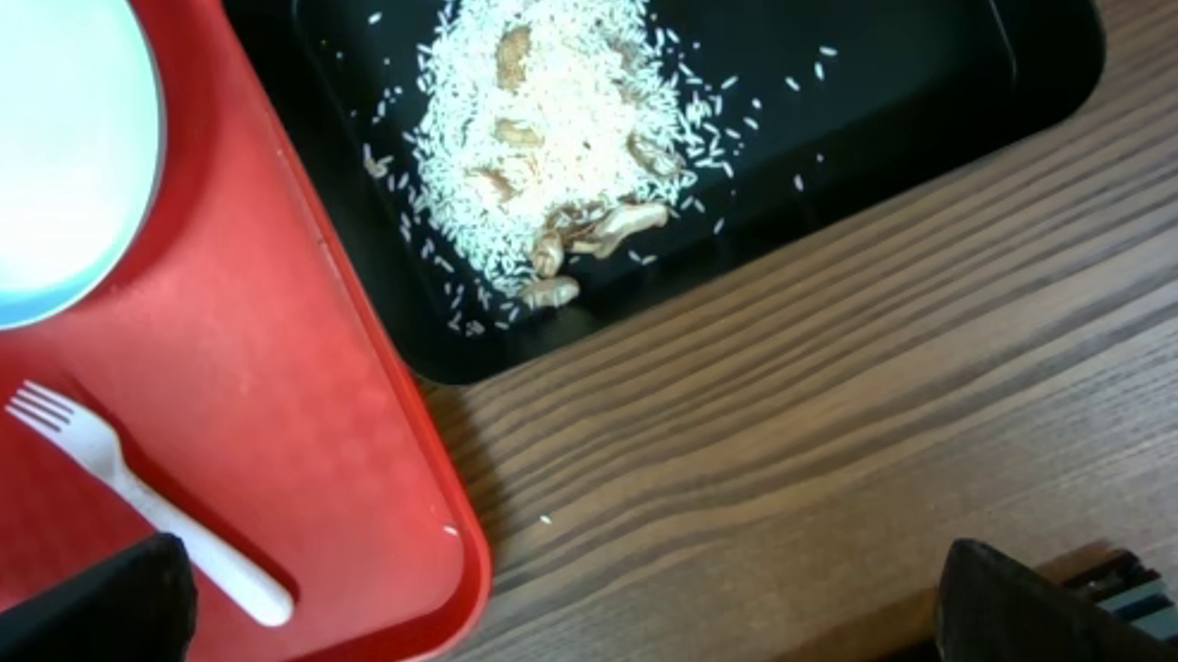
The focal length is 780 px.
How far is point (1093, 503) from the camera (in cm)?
31.9
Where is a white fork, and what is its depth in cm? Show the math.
Location: (48, 412)
Edge pixels: (21, 387), (289, 613)
Size in pixels = sqrt((289 - 21)**2 + (613 - 387)**2) = 351 px
Actual size ~ 16.3 cm
Distance = focal length * actual size / size in pixels = 780 * 16.3 / 351 = 36.2 cm
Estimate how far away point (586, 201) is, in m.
0.313
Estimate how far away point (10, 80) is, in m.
0.328
